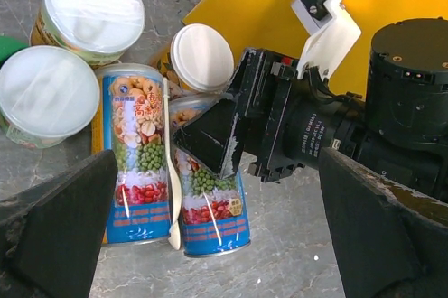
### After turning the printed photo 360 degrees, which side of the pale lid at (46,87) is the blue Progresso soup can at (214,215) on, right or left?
right

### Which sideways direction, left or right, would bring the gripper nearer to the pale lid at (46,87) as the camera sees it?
left

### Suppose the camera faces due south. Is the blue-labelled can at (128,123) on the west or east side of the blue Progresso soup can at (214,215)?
east

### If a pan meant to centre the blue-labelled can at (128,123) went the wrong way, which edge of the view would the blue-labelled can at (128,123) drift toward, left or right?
left

